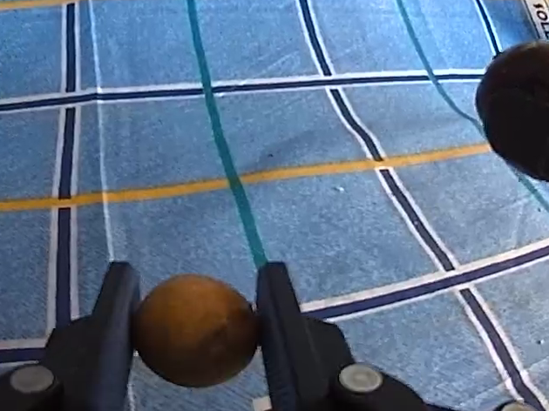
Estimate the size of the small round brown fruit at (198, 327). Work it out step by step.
Physical size ≈ 2.4 cm
Opposite edges: (155, 371), (236, 290)
Size in the image = √((236 - 155)² + (371 - 290)²) = 115 px
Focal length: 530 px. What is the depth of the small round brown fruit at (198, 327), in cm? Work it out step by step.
Depth = focal length · physical size / size in the image = 530 · 2.4 / 115 = 11.1 cm
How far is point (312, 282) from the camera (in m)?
0.200
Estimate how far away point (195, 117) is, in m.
0.291
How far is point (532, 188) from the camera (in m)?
0.243
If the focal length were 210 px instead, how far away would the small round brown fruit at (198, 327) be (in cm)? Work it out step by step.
Depth = focal length · physical size / size in the image = 210 · 2.4 / 115 = 4.4 cm
